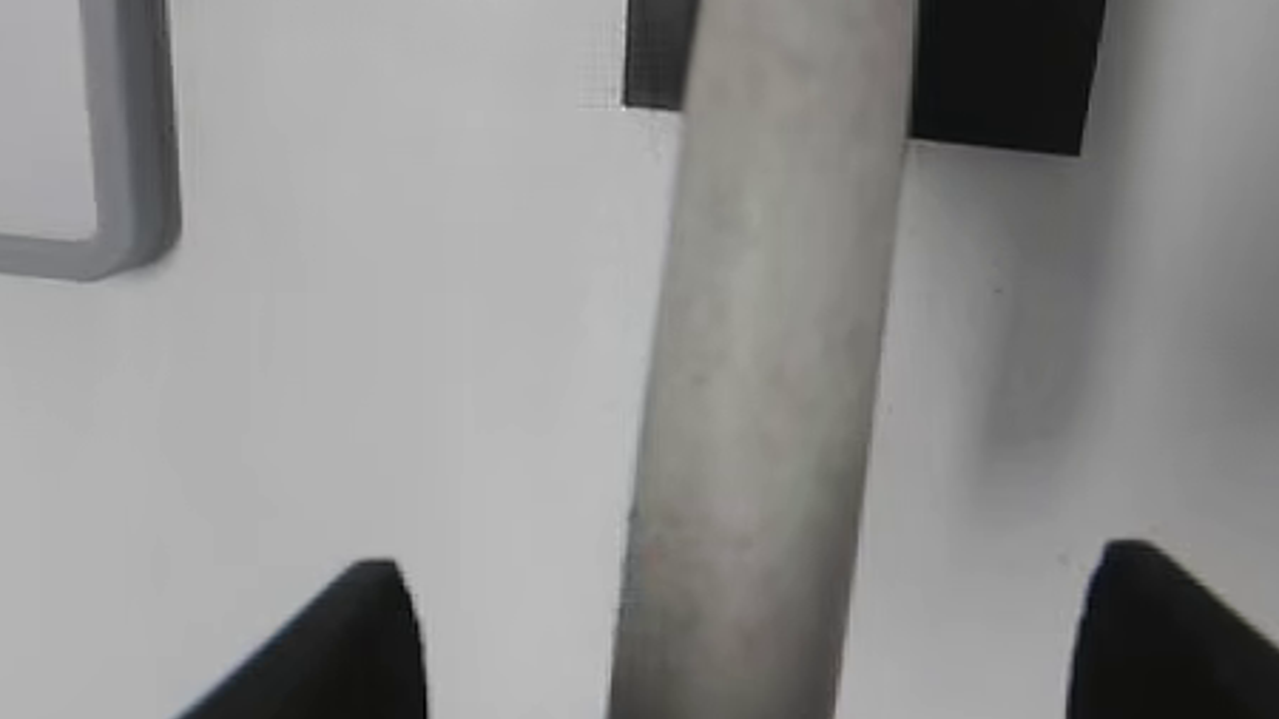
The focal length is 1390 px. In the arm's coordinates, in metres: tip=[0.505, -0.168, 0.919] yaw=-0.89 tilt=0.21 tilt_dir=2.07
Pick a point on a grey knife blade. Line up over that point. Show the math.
Grey knife blade: at (760, 461)
Spot straight below the gripper: (751, 669)
Offset right in the image ≈ 0.002 m
Offset up in the image ≈ 0.023 m
Image right, in the arm's axes = (cos(yaw), sin(yaw)) = (cos(-0.89), sin(-0.89)) = (0.629, -0.777)
Image up, in the arm's axes = (-sin(yaw), cos(yaw)) = (0.777, 0.629)
Move = offset right × image right + offset up × image up = 0.002 × (0.629, -0.777) + 0.023 × (0.777, 0.629) = (0.019, 0.013) m
New position = tip + move = (0.505, -0.168) + (0.019, 0.013) = (0.524, -0.155) m
Distance to move = √(0.019² + 0.013²) = 0.023 m
Already lined up (within 0.02 m)? 0.023 ≥ 0.02, so no
